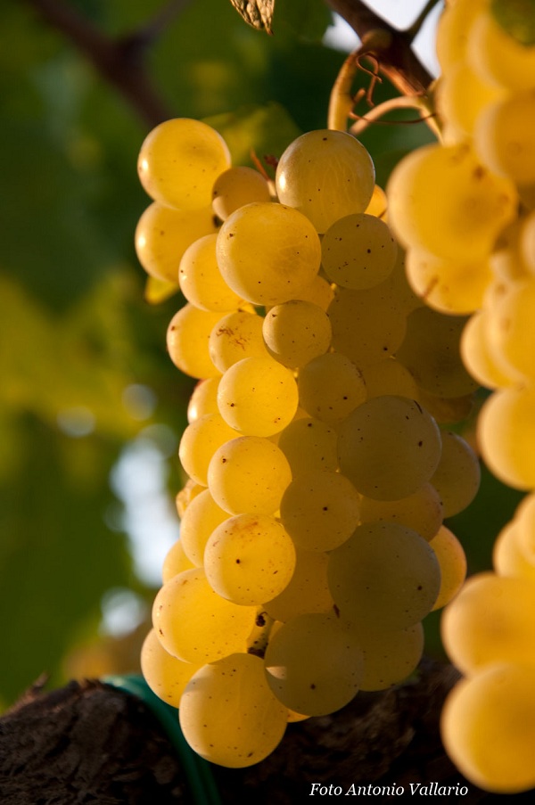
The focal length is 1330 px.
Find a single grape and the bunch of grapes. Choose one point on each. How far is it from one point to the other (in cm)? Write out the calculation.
Single grape: at (325, 176), depth: about 21.4 cm
Bunch of grapes: at (297, 440), depth: about 21.8 cm
Gap in the image plane: about 4.3 cm
Depth gap = 21.8 - 21.4 = 0.4 cm
Total distance = sqrt(gap in the image plane^2 + depth gap^2) = sqrt(4.3^2 + 0.4^2) = 4.3 cm
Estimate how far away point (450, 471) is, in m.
0.230
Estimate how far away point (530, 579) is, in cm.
17.9
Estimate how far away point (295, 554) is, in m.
0.214
